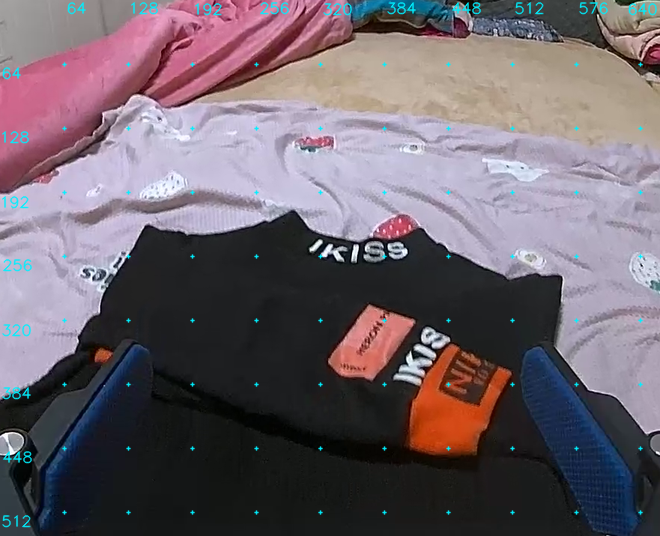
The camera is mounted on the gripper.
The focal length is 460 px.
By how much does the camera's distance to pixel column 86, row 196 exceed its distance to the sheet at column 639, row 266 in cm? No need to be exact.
18 cm.

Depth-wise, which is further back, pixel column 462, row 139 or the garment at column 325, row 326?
Pixel column 462, row 139.

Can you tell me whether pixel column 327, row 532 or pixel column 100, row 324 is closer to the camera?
Pixel column 327, row 532.

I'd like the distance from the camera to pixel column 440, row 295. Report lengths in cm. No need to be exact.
38 cm.

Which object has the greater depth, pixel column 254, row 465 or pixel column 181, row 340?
Pixel column 181, row 340.

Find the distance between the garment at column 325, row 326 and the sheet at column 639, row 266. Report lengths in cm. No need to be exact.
34 cm.

